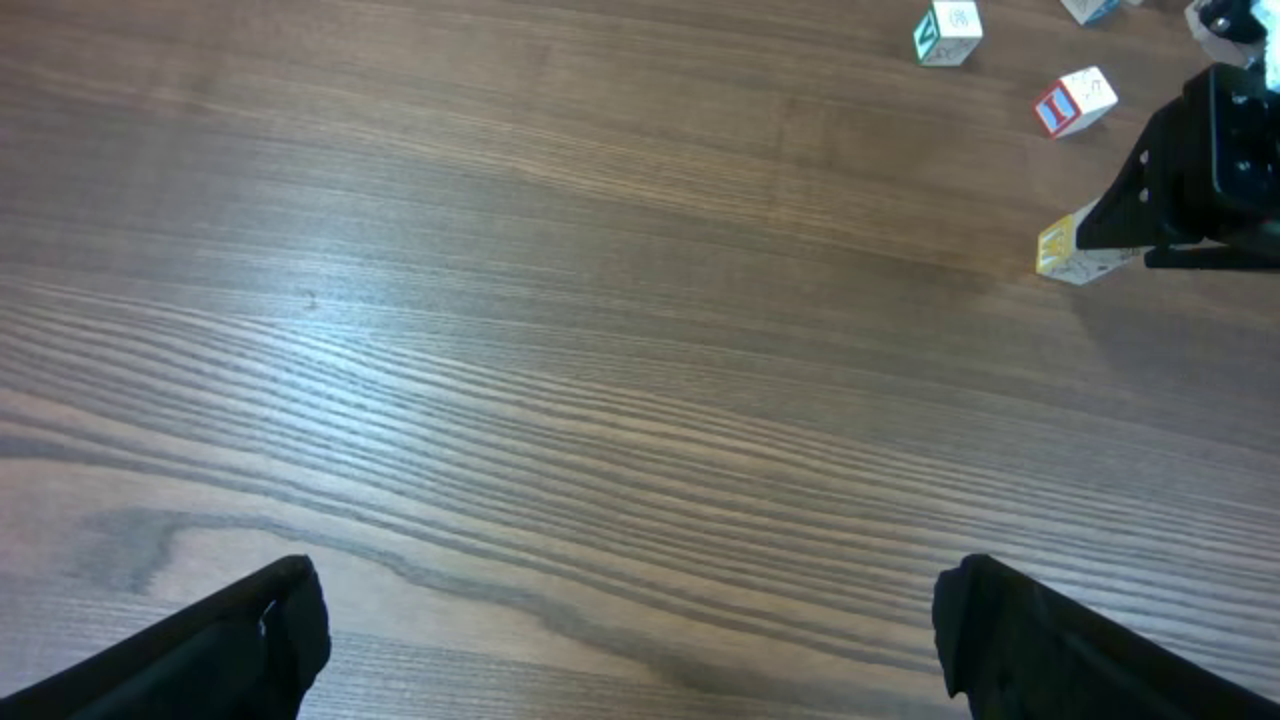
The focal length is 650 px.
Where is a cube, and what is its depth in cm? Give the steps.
Location: (949, 31)
Edges: (915, 33), (981, 33)
Size in pixels = 981 - 915 = 66 px
Real size ≈ 4.2 cm
Distance from the camera = focal length * real size / size in pixels = 650 * 4.2 / 66 = 41.4 cm
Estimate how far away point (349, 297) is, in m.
0.375
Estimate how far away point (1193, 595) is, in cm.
37.2
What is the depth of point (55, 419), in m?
0.344
